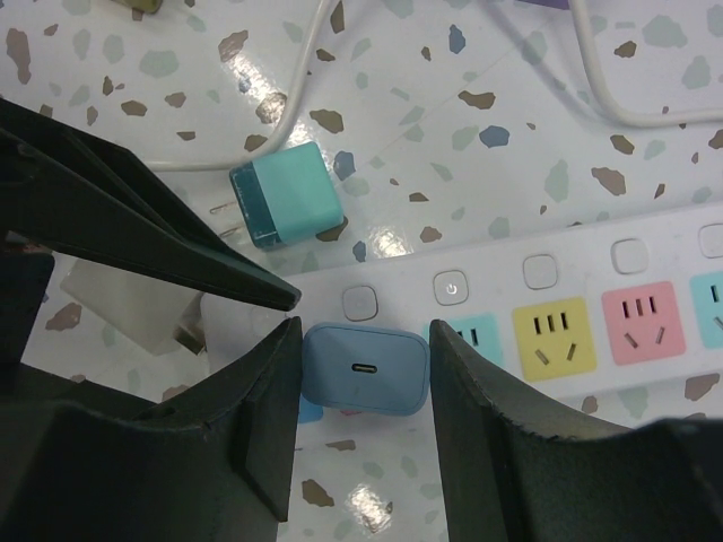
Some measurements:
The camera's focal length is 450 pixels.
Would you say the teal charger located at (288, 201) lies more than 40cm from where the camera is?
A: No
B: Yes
A
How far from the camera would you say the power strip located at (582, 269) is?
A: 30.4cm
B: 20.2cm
B
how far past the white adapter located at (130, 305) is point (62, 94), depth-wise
3.4cm
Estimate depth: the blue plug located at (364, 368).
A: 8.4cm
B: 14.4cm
B
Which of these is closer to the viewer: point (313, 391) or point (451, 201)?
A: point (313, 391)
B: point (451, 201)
A
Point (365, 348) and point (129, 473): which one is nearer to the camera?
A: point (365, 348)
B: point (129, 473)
B
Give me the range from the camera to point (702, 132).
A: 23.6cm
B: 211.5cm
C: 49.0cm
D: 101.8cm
A
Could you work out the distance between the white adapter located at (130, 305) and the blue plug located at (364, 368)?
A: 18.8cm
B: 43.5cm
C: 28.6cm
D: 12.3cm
D
